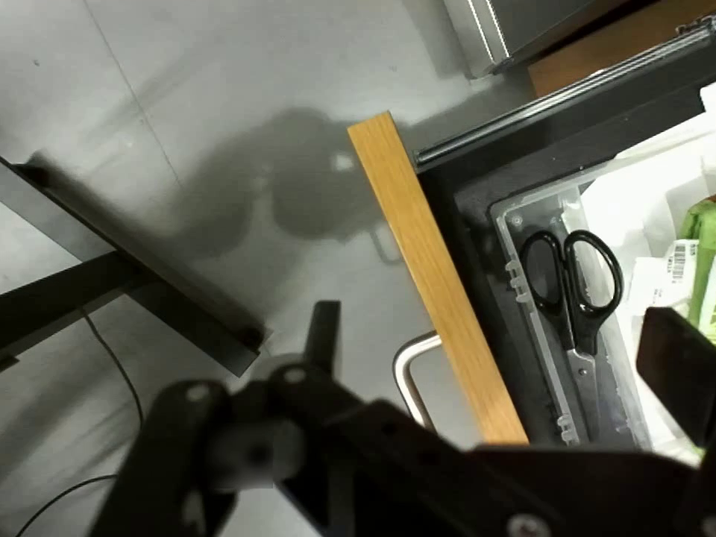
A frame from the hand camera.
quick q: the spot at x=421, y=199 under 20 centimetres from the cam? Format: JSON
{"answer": false}
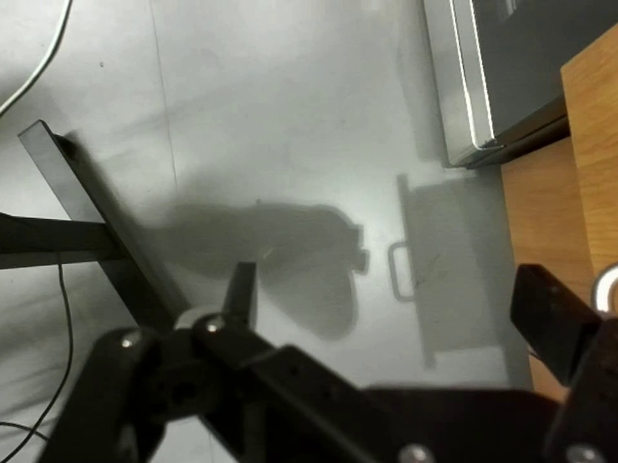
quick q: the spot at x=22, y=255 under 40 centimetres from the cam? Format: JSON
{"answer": false}
